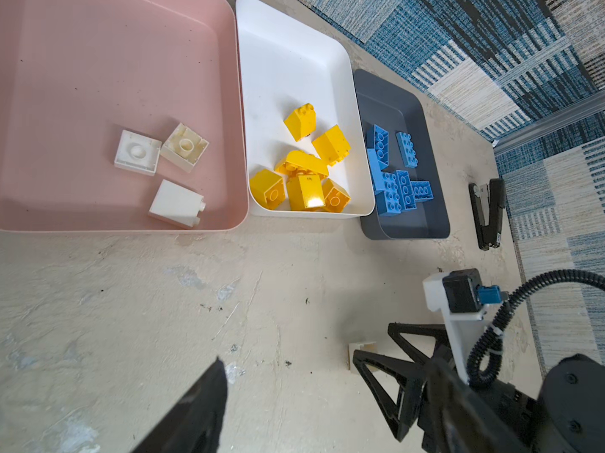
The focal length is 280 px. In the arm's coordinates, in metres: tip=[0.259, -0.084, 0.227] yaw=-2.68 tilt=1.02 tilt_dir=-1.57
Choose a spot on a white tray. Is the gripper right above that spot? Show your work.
White tray: at (294, 62)
Spot straight below the gripper: (183, 352)
Gap right in the picture ≈ 0.088 m
Gap up in the picture ≈ 0.374 m
Picture right, in the arm's axes = (cos(yaw), sin(yaw)) = (cos(-2.68), sin(-2.68)) = (-0.895, -0.445)
Picture up, in the arm's axes = (-sin(yaw), cos(yaw)) = (0.445, -0.895)
Move = gap right · picture right + gap up · picture up = 0.088 · (-0.895, -0.445) + 0.374 · (0.445, -0.895) = (0.088, -0.374) m
Goal = tip + move = (0.259, -0.084) + (0.088, -0.374) = (0.347, -0.458) m
Length of the move = √(0.088² + (-0.374)²) = 0.384 m
Lined up (within 0.02 m)? 0.384 ≥ 0.02, so no
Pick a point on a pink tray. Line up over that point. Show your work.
Pink tray: at (111, 52)
Spot straight below the gripper: (183, 352)
Gap right in the picture ≈ -0.114 m
Gap up in the picture ≈ 0.258 m
Picture right, in the arm's axes = (cos(yaw), sin(yaw)) = (cos(-2.68), sin(-2.68)) = (-0.895, -0.445)
Picture up, in the arm's axes = (-sin(yaw), cos(yaw)) = (0.445, -0.895)
Move = gap right · picture right + gap up · picture up = -0.114 · (-0.895, -0.445) + 0.258 · (0.445, -0.895) = (0.217, -0.180) m
Goal = tip + move = (0.259, -0.084) + (0.217, -0.180) = (0.476, -0.264) m
Length of the move = √(0.217² + (-0.180)²) = 0.282 m
Lined up to begin with (within 0.02 m)? 0.282 ≥ 0.02, so no
